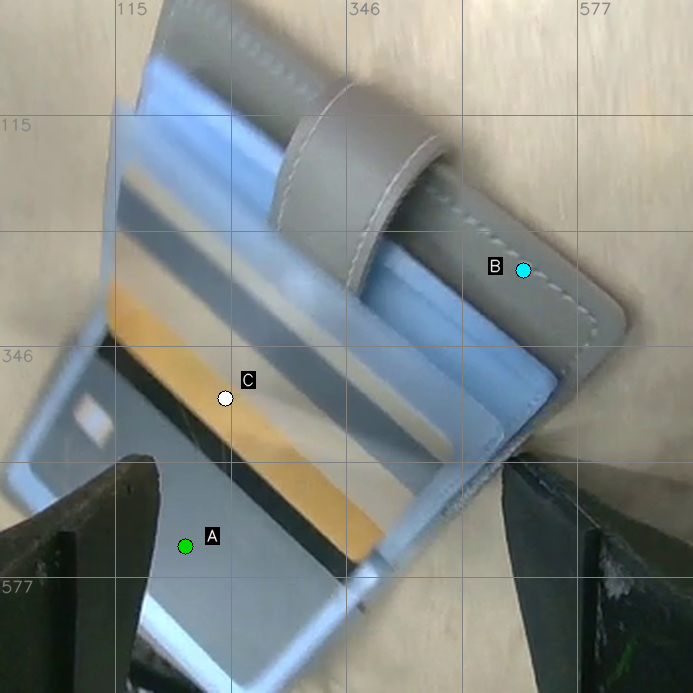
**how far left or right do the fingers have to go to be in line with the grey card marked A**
left by 3.7 cm

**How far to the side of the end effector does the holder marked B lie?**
right by 3.2 cm

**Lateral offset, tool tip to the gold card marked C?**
left by 2.3 cm

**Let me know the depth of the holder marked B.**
about 12.7 cm

